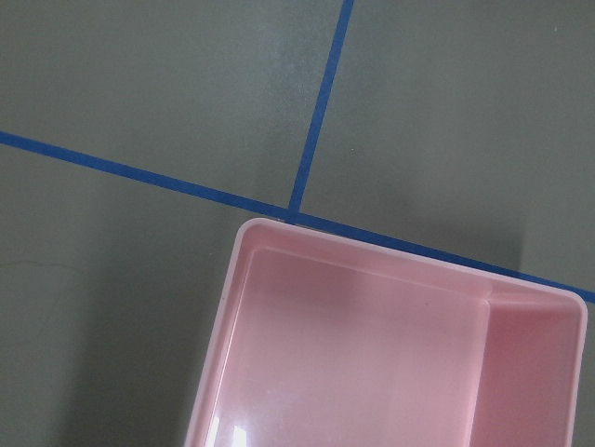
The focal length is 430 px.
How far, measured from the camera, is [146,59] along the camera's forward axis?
1.258ft

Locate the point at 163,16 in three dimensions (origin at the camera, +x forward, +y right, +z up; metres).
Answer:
(0.390, -0.123, 0.187)

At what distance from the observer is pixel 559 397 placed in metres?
0.297

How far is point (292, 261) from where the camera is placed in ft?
1.217

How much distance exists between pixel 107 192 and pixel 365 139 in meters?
0.232

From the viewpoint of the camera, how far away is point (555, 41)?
429 mm

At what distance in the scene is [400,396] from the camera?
0.367 meters

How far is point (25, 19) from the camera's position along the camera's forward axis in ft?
1.236

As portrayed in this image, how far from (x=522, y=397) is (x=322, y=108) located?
0.289 metres

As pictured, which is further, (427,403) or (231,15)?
(231,15)

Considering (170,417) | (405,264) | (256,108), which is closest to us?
(405,264)

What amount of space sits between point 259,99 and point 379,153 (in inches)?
4.72

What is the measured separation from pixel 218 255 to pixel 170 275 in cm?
4.3

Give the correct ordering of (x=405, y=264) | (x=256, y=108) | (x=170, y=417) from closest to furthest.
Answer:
(x=405, y=264) → (x=170, y=417) → (x=256, y=108)

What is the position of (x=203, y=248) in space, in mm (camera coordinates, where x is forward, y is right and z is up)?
(368, -82, -22)

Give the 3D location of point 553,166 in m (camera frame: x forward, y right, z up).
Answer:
(0.412, 0.245, 0.054)

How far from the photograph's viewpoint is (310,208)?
1.255 feet

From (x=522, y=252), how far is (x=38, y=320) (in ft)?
1.396

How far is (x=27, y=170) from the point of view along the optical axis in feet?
1.186

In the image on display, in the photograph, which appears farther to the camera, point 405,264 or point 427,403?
point 427,403

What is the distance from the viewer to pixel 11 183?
359 mm

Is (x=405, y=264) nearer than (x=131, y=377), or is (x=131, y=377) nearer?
(x=405, y=264)

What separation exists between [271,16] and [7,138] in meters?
0.255
